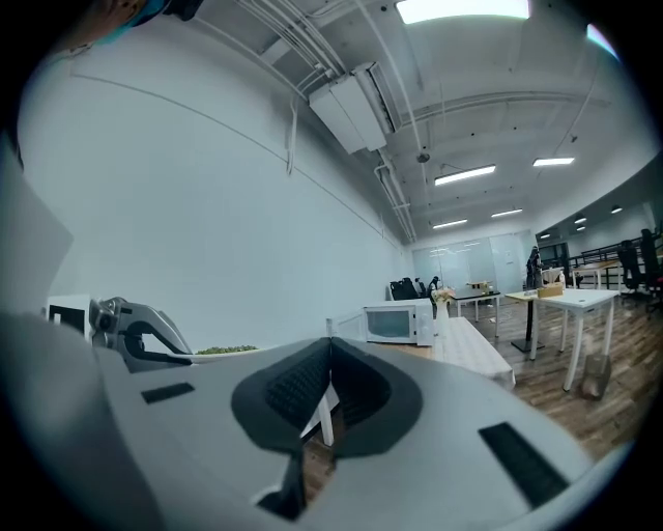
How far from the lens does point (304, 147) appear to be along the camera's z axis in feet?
4.356

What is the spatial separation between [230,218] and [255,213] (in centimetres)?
15.9

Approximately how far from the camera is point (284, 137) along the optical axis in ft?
3.559

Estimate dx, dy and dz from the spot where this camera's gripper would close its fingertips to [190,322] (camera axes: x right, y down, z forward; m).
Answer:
(-0.557, 0.182, 0.373)

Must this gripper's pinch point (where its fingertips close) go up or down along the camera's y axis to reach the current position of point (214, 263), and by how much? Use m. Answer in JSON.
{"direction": "up", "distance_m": 0.050}

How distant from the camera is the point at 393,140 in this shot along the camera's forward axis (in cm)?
231.5

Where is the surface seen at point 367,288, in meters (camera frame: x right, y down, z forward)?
(0.476, 0.336, 2.018)

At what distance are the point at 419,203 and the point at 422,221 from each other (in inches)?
40.69

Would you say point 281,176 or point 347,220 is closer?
point 281,176

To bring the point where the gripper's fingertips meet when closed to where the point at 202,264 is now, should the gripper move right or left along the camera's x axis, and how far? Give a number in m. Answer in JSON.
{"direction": "left", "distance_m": 0.543}

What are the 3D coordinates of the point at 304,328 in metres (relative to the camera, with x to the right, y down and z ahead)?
(-0.183, 0.440, 1.009)

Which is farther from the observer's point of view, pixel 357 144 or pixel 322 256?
pixel 357 144

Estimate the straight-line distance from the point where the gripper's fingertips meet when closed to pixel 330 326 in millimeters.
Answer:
682

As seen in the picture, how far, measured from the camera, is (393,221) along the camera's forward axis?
449.0cm

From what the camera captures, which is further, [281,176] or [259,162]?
[281,176]

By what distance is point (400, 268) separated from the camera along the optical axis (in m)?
4.345

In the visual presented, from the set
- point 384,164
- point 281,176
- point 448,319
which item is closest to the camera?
point 448,319

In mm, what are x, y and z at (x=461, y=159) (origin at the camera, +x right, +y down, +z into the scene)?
(2882, -2300, 2477)

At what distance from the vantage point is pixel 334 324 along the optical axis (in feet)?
2.455

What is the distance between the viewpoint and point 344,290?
1.526 m

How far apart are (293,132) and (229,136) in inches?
22.96

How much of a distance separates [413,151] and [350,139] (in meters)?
1.870

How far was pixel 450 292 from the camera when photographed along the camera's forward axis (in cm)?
85.9

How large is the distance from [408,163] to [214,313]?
12.898 feet

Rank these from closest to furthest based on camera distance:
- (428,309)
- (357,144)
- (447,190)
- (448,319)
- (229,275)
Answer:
(229,275) → (428,309) → (448,319) → (357,144) → (447,190)

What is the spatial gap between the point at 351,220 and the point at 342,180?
55.3 centimetres

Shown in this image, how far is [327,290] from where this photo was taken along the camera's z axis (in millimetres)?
1301
